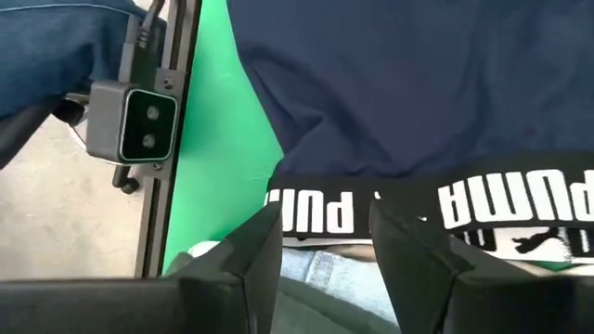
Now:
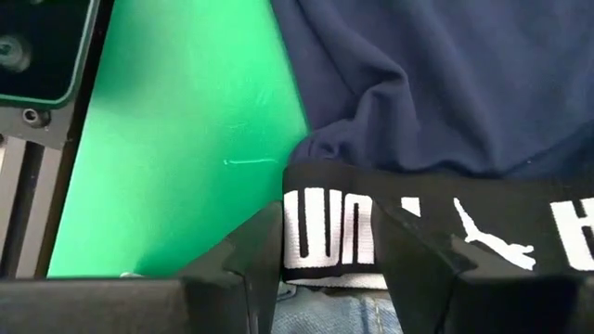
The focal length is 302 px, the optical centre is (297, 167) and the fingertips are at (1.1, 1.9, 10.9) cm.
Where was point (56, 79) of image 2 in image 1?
[163, 147]
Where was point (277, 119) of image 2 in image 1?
[268, 152]
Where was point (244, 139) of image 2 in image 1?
[253, 166]
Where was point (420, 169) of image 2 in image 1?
[353, 172]
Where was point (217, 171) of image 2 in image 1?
[242, 185]
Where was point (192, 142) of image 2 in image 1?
[227, 170]
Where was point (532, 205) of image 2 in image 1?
[427, 190]
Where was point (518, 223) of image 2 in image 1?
[417, 202]
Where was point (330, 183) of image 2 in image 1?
[298, 186]
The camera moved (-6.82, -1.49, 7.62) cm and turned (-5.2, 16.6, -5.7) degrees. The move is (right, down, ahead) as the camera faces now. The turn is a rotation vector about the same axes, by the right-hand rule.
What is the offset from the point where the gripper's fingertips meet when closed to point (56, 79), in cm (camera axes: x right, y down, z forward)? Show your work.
Match in image 1: (163, 147)
Lens distortion: small, but there's too little parallax to triangulate reliably
Estimated depth ≈ 9.1 cm
Right of the camera = (x − centre x) × depth ÷ focal length = (56 − 297) × 9.1 ÷ 302 = -7.3 cm
Down from the camera = (y − centre y) × depth ÷ focal length = (79 − 167) × 9.1 ÷ 302 = -2.7 cm
From the fingertips = (right, down, depth) − fingertips = (-7.3, -2.7, 9.1) − (1.1, 1.9, 10.9) = (-8.4, -4.6, -1.8) cm
Between the fingers? no
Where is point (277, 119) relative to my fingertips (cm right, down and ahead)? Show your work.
Match in image 1: (268, 152)
Lens distortion: small
Corrected for the turn = (268, 152) rotated by (5.2, -16.6, 5.7) degrees = (177, 114)
Shift in x = 177 − 277 = -100 px
Pixels from centre = 177 − 297 = -120 px
Depth = (focal length × move right − pixels from centre × move ahead) ÷ shift = (302 × (-6.82) − (-120) × 7.62) ÷ (-100) = (-2059.64 − (-914.4)) ÷ (-100) = -1145.24 ÷ (-100) = 11.5 cm
Right of the camera = (x − centre x) × depth ÷ focal length = (277 − 297) × 11.5 ÷ 302 = -0.8 cm
Down from the camera = (y − centre y) × depth ÷ focal length = (119 − 167) × 11.5 ÷ 302 = -1.8 cm
From the fingertips = (right, down, depth) − fingertips = (-0.8, -1.8, 11.5) − (1.1, 1.9, 10.9) = (-1.9, -3.7, 0.6) cm
Between the fingers? no
